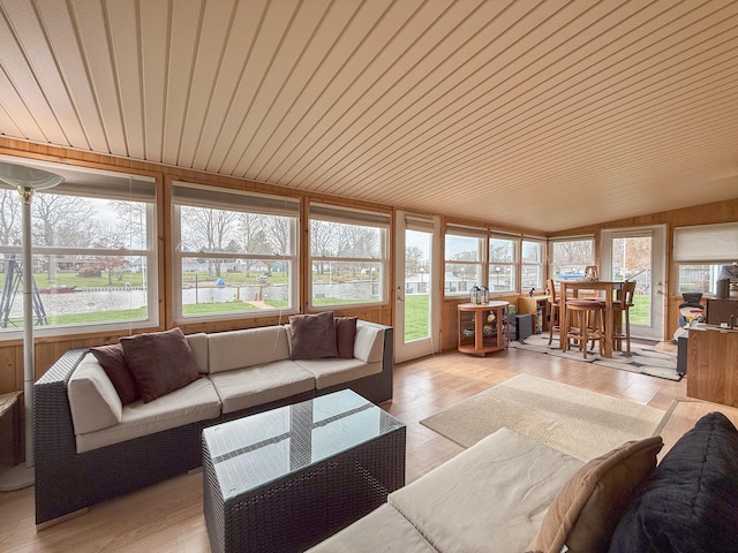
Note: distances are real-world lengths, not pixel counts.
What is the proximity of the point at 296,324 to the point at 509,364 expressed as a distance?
2.94 m

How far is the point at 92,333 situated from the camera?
97.3 inches

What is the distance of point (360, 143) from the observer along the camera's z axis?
8.21ft

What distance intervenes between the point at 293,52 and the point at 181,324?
7.90 feet

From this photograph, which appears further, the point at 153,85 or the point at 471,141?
the point at 471,141

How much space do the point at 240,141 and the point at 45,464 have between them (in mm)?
2234

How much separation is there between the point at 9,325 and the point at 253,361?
5.45ft

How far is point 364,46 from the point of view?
148 centimetres

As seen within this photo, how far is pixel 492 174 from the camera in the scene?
11.0 feet

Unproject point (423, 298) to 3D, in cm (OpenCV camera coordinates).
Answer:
(82, 34, 477)

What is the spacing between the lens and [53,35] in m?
1.32

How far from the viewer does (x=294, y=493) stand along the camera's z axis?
1.35 m

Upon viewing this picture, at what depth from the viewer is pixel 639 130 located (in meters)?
2.51

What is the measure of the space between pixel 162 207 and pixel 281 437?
7.35ft

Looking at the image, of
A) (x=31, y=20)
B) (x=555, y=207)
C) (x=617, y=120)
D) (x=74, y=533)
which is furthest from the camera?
(x=555, y=207)

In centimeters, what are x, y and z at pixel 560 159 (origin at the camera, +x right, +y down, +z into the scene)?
(184, -112, 304)

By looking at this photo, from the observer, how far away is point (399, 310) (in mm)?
4422

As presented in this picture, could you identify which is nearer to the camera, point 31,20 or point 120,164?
point 31,20

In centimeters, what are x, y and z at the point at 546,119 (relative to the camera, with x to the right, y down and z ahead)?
(125, -111, 223)

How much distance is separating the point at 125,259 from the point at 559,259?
765 centimetres

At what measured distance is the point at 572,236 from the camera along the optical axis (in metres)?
6.71

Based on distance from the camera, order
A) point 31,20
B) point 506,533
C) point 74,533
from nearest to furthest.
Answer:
point 506,533, point 31,20, point 74,533

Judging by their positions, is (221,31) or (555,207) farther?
(555,207)
